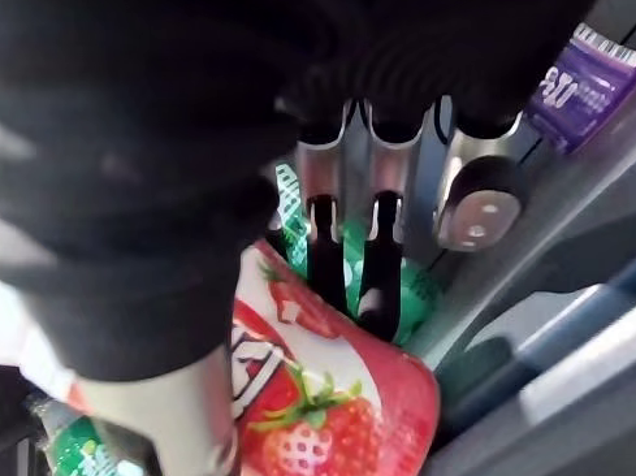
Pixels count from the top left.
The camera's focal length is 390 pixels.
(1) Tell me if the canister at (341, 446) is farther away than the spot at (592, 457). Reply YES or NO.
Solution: YES
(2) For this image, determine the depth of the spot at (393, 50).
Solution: 6.8cm
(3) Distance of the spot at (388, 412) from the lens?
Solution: 9.0cm
